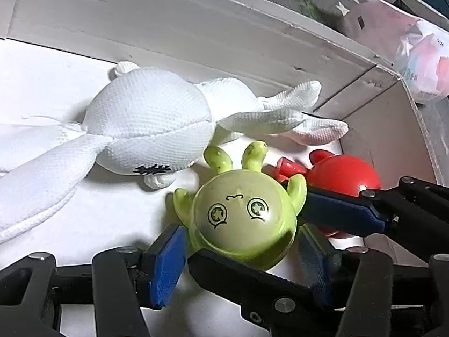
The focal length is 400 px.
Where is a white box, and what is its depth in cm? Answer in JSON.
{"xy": [57, 7], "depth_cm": 17.3}
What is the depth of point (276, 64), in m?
0.237
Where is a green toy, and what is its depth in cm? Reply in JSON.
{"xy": [241, 214], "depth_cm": 14.4}
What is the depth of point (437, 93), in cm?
37.5
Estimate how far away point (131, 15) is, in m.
0.188
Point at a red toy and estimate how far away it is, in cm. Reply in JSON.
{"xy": [346, 175], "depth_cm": 21.3}
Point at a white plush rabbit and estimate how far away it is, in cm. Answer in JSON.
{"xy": [149, 124], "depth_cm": 15.8}
